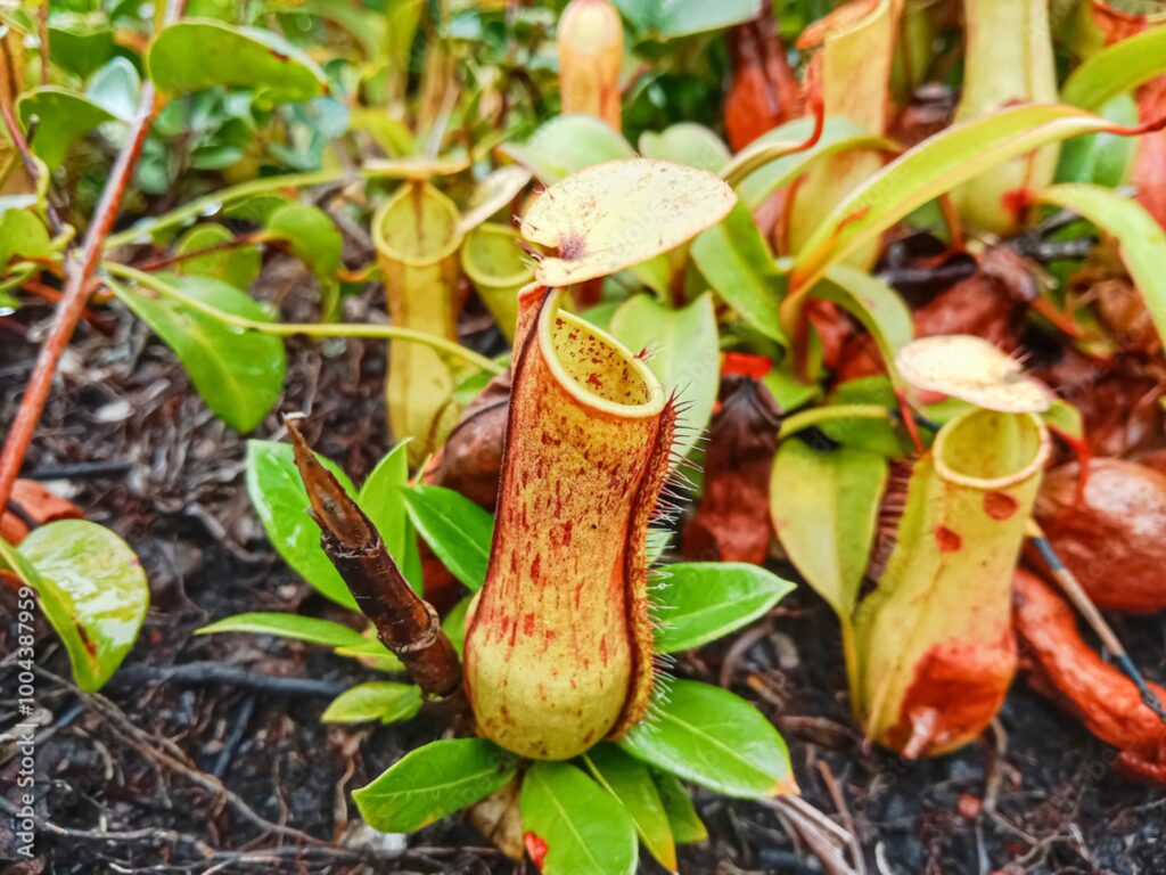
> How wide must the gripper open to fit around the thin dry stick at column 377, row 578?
I'd say 1.0 cm.
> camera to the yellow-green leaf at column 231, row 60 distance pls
The yellow-green leaf at column 231, row 60 sits about 31.0 cm away.
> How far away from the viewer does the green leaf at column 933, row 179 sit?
Its depth is about 28.5 cm.
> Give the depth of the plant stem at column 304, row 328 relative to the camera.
About 31.0 cm from the camera.
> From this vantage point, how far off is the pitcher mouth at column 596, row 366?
Approximately 22.9 cm.
